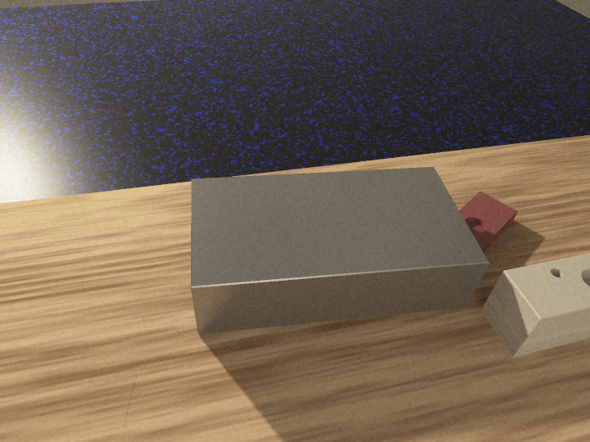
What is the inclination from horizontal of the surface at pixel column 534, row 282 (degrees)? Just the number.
0
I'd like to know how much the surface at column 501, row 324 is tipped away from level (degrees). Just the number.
90
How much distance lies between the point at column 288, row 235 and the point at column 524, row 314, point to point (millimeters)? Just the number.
155
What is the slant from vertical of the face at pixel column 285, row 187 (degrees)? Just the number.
90
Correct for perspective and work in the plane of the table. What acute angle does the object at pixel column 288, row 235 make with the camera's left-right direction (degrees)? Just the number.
9
